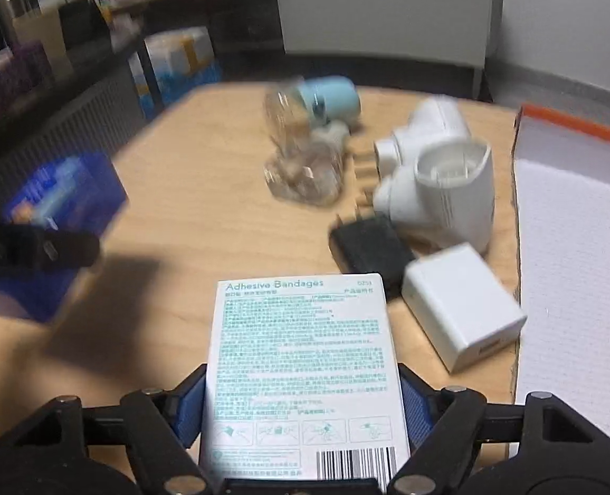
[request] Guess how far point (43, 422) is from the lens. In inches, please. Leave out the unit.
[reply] 2.7
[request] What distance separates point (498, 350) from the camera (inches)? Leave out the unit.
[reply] 6.7
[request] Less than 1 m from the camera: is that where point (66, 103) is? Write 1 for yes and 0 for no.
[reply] 1
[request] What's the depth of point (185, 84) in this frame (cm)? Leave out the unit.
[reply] 114.6
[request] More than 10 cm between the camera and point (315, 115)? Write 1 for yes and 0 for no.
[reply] 1
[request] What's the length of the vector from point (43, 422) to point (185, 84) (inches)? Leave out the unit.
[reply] 49.6
